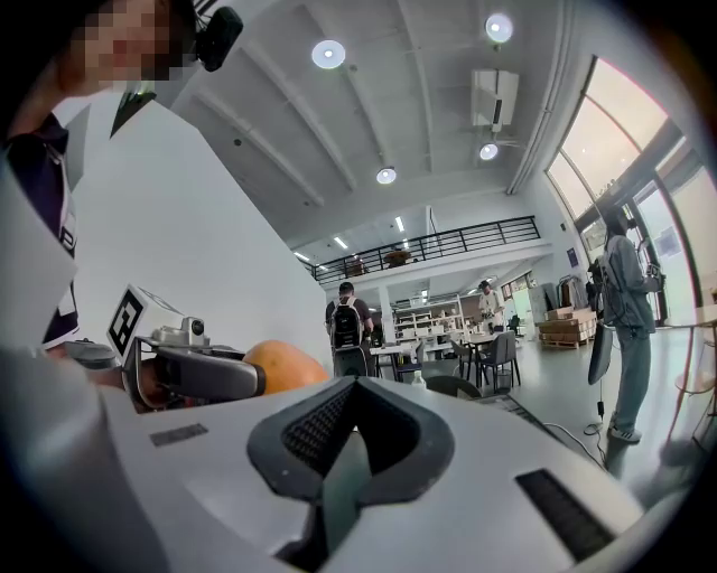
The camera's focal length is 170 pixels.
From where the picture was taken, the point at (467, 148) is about 3.13 meters away.
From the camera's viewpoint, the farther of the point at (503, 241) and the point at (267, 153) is the point at (503, 241).
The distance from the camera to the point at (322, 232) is 5.06 meters.
